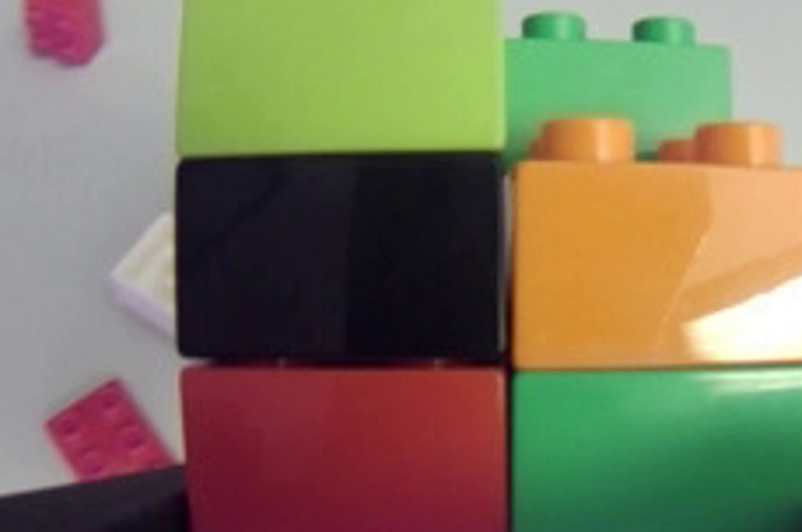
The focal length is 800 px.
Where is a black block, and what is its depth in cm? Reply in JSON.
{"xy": [341, 250], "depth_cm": 7.8}
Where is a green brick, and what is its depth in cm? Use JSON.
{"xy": [667, 460], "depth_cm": 7.9}
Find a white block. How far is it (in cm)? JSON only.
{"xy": [145, 267], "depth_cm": 24.8}
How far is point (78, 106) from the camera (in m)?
0.299
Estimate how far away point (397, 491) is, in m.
0.078
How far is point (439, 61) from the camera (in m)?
0.077
